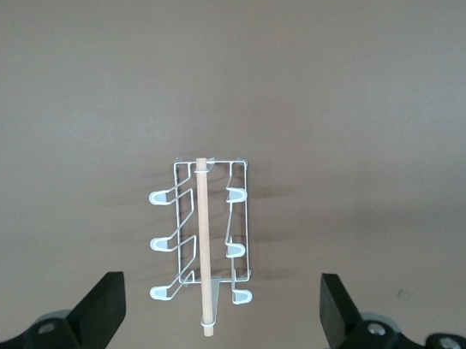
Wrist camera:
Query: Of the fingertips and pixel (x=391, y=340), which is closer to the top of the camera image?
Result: the fingertips
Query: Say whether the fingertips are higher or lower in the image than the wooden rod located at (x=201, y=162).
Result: lower
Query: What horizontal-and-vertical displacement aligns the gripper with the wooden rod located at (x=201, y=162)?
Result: 4.6 centimeters to the left; 4.5 centimeters up
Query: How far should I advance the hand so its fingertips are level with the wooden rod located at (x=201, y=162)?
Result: 28.6 centimeters
